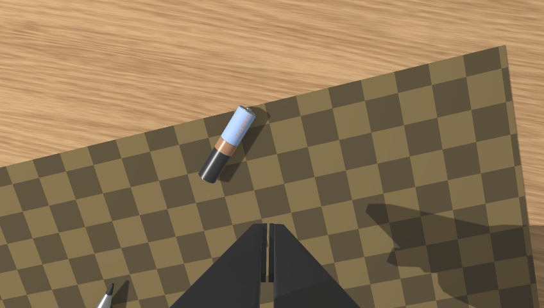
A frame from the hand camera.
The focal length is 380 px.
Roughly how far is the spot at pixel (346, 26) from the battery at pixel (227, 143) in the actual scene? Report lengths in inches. About 3.4 in apart.
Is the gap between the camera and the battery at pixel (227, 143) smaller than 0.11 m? Nope
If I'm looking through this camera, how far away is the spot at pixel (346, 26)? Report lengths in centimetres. Depth: 19.4 cm.
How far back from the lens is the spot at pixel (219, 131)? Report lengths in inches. Maybe 8.2 in.
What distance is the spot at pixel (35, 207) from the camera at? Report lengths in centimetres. It's roughly 22.5 cm from the lens.
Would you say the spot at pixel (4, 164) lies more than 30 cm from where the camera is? Nope
